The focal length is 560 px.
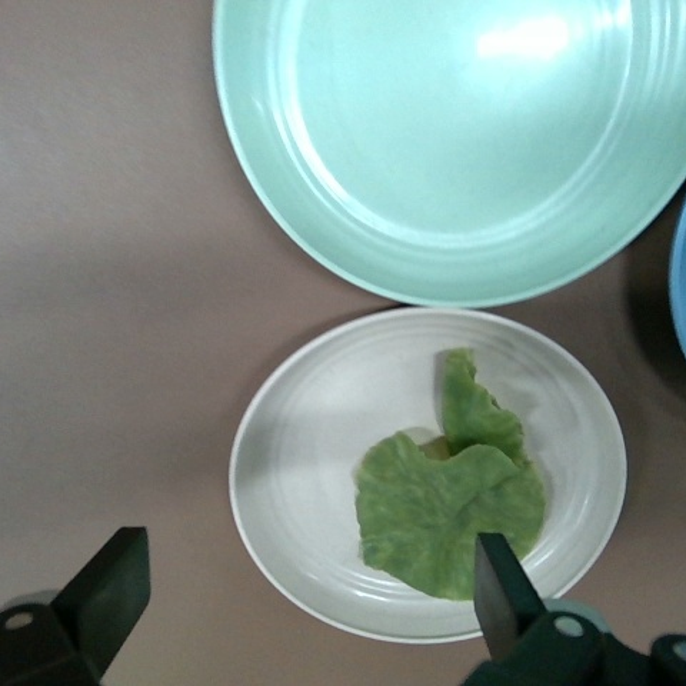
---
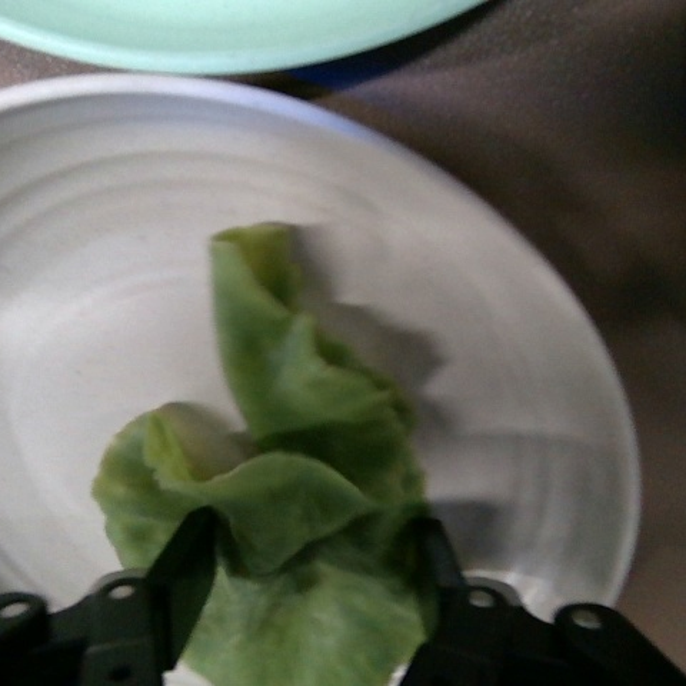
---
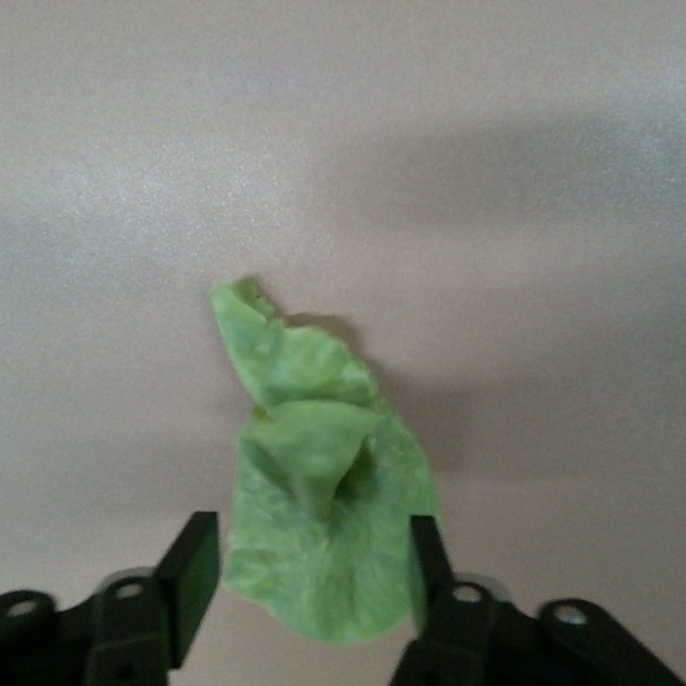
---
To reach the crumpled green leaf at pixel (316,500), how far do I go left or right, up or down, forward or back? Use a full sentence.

The move that takes the tool tip to the crumpled green leaf at pixel (316,500), in its own frame, is 0.0 cm right, 1.1 cm up and 1.7 cm forward.

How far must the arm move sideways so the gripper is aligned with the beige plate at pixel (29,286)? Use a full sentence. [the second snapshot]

The side-to-side move that centers the gripper on the beige plate at pixel (29,286) is 6.3 cm left.

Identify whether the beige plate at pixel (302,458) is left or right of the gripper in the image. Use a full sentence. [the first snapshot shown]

The lateral correction needed for the beige plate at pixel (302,458) is to the left.

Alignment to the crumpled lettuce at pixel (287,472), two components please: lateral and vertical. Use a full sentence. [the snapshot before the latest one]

For a straight-on approach to the crumpled lettuce at pixel (287,472), shift the end effector 0.1 cm left and 4.2 cm up.

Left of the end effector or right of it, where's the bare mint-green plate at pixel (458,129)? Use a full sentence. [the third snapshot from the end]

The bare mint-green plate at pixel (458,129) lies to the gripper's right.

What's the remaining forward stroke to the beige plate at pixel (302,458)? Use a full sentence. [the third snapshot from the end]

The remaining forward travel before the fingers are even with the beige plate at pixel (302,458) is 13.3 cm.

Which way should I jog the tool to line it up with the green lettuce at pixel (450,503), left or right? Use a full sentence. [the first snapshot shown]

With respect to the fingers, the green lettuce at pixel (450,503) is located on the right.

